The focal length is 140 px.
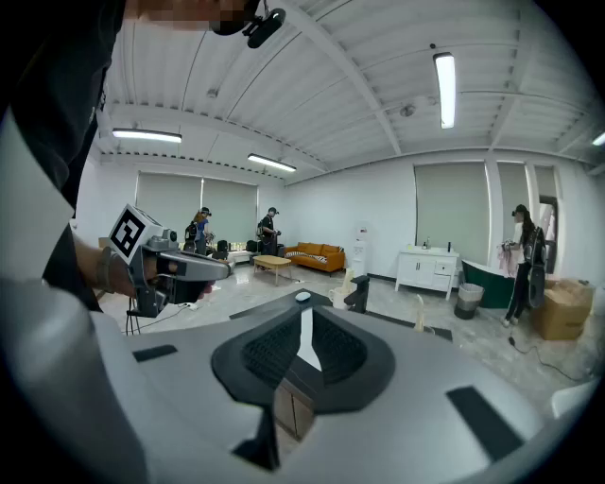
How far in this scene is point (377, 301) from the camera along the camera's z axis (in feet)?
6.694

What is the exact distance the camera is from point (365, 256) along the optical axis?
2.969 m

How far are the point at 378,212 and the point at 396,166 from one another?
43.89 inches

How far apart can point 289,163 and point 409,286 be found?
4.170m

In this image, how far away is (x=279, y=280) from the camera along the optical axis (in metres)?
2.982

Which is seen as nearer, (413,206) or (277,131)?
(277,131)

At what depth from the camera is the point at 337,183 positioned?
3.719m

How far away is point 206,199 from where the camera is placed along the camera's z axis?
355.7cm

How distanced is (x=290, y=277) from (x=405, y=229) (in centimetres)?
267.0

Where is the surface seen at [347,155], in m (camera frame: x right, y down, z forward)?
(0.965, -2.027, 3.129)

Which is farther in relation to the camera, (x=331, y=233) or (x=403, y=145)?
(x=331, y=233)

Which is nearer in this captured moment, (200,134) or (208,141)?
(200,134)

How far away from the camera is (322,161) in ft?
11.621

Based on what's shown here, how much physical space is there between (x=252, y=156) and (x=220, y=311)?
272.9 centimetres

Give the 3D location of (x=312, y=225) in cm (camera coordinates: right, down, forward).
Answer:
(14.4, -40.4, 435.5)

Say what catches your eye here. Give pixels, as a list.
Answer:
- glass cup [419,314]

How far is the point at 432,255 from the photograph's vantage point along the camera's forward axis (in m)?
1.907

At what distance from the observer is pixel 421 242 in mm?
2472
